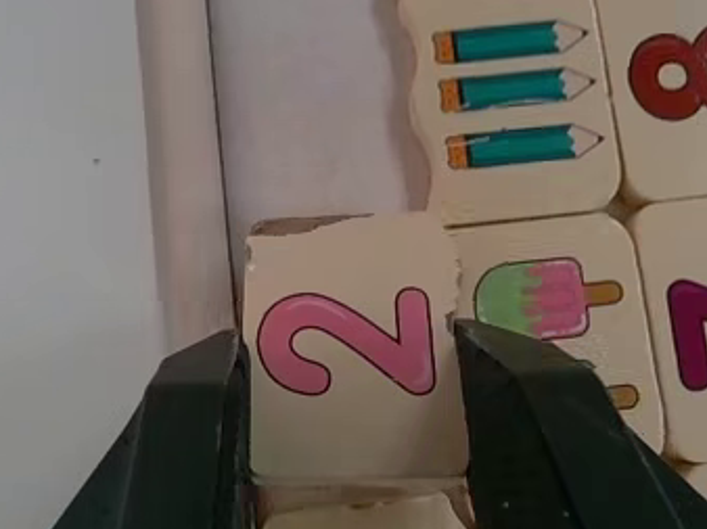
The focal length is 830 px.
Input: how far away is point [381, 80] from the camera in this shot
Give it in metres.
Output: 0.120 m or so.
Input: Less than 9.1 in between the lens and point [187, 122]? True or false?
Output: true
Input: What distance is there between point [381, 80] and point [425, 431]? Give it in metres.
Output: It's about 0.051 m.
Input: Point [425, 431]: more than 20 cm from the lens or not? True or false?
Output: false
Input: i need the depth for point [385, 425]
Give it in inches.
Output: Close to 3.8 in.
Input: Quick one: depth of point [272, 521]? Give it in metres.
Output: The depth is 0.108 m.
